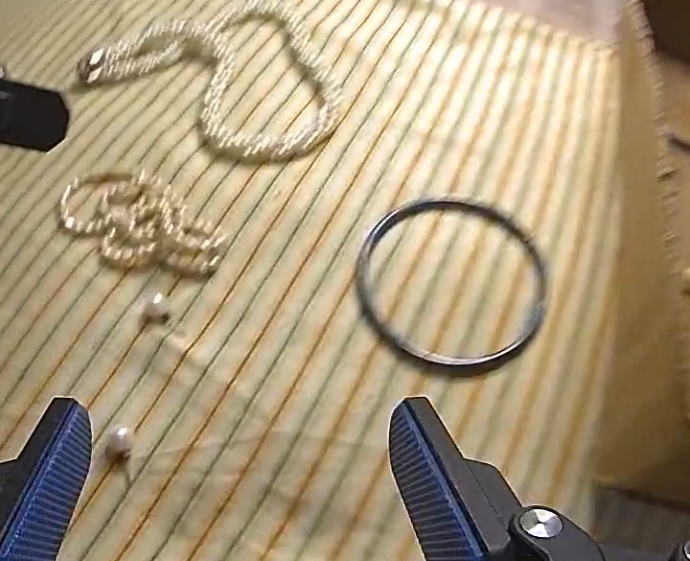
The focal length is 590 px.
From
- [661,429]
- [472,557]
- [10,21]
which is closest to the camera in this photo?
[472,557]

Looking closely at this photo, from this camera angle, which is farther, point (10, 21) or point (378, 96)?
point (10, 21)

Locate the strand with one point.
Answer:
(148, 231)

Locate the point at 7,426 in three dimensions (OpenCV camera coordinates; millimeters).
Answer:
(-112, 51, 172)

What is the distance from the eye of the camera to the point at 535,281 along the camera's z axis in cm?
21.1

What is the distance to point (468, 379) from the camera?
7.54 inches

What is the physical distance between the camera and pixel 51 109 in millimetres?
147

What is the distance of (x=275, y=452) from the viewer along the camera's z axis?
0.581 ft

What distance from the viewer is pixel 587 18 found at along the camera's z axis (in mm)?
306

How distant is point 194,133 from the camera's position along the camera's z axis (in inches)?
9.40

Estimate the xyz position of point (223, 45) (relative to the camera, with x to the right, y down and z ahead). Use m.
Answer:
(-0.055, -0.112, 0.261)

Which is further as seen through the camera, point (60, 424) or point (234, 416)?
point (234, 416)

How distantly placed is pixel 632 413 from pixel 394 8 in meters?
0.230

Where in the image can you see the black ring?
(447,359)

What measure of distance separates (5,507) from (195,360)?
117 mm

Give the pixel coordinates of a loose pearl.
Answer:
(117, 439)

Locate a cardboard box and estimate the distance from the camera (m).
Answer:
[635, 385], 0.157 m

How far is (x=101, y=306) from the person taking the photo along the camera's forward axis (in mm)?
197

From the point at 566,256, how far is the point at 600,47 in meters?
0.148

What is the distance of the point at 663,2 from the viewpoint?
0.859 feet

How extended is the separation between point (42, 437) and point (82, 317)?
11.1cm
